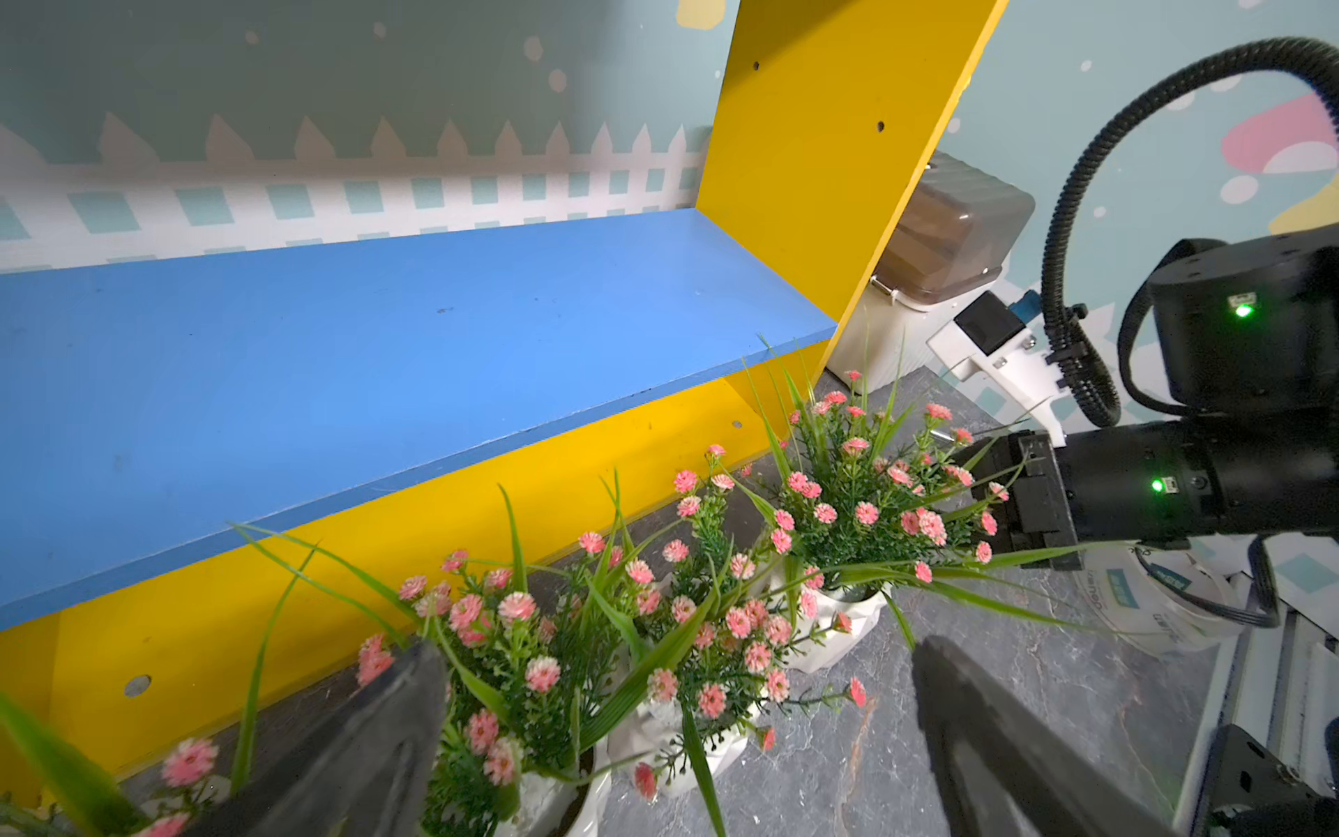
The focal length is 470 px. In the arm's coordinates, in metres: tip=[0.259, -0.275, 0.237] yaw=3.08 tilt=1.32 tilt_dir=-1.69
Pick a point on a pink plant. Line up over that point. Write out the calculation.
Pink plant: pixel (188, 765)
Going straight down, the gripper lands at: (623, 777)
Gap right in the picture ≈ -0.122 m
Gap up in the picture ≈ -0.003 m
Picture right, in the arm's axes = (cos(yaw), sin(yaw)) = (cos(3.08), sin(3.08)) = (-0.998, 0.062)
Picture up, in the arm's axes = (-sin(yaw), cos(yaw)) = (-0.062, -0.998)
Move = gap right · picture right + gap up · picture up = -0.122 · (-0.998, 0.062) + (-0.003) · (-0.062, -0.998) = (0.122, -0.005) m
Target = tip + move = (0.259, -0.275) + (0.122, -0.005) = (0.381, -0.280) m
Distance to move = √(0.122² + (-0.005)²) = 0.122 m
Lined up to begin with (within 0.02 m)? 0.122 ≥ 0.02, so no
